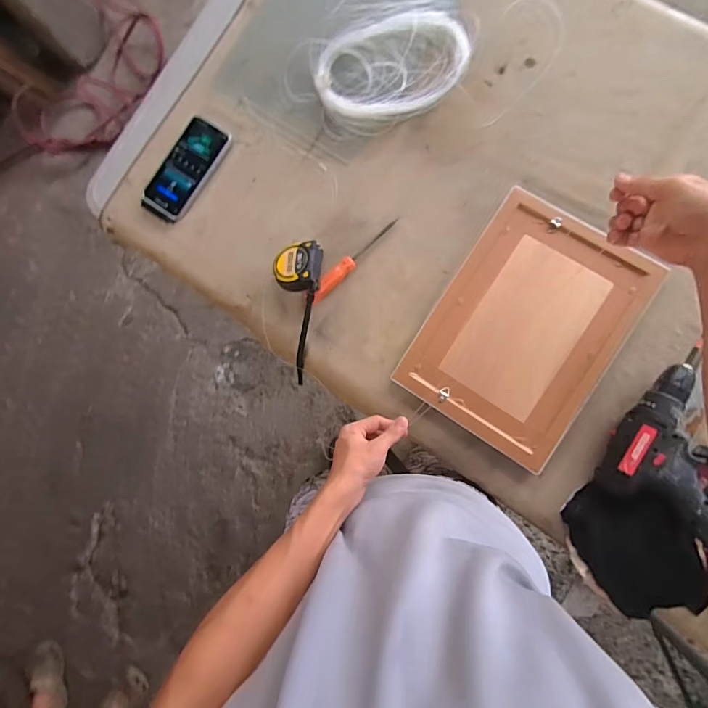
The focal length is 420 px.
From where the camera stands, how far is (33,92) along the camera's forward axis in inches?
57.37

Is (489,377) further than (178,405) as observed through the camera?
No

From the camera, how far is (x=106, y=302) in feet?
5.030

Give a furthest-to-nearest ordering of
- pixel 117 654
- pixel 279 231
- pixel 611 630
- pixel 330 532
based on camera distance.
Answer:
pixel 117 654 > pixel 611 630 > pixel 279 231 > pixel 330 532

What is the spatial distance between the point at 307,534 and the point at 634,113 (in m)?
0.704

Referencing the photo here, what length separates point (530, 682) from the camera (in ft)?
0.647

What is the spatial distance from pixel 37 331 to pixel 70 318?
5.05 inches

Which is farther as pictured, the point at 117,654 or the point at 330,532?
the point at 117,654

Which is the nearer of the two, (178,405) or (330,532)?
(330,532)

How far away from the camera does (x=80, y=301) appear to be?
1.567m

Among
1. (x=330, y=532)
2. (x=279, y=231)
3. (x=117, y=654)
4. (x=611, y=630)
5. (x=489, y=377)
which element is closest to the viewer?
(x=330, y=532)

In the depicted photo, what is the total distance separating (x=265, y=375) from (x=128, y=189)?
831mm

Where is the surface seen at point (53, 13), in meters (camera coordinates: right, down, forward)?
(-0.996, -1.128, 1.389)

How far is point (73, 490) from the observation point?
1.576 metres

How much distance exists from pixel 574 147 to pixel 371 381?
0.447m

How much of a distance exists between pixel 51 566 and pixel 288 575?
1736 mm

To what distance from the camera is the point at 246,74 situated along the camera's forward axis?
0.659 metres

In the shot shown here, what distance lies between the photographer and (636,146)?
0.587 metres

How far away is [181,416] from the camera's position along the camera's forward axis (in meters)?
1.468

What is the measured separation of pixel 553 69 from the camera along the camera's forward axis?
2.002ft

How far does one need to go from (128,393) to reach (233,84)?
1.209m

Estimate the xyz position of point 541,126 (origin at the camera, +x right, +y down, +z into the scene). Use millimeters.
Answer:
(274, -332, 612)

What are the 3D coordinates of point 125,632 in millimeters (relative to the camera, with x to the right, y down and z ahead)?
(-805, 981, 1480)
